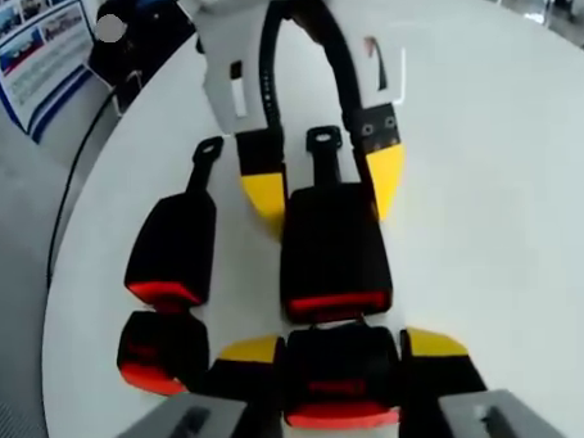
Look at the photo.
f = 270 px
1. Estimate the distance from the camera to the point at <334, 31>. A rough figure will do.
Roughly 4 inches
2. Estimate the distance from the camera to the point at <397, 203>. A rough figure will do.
Roughly 7 inches
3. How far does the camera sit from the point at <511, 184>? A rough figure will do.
Roughly 6 inches
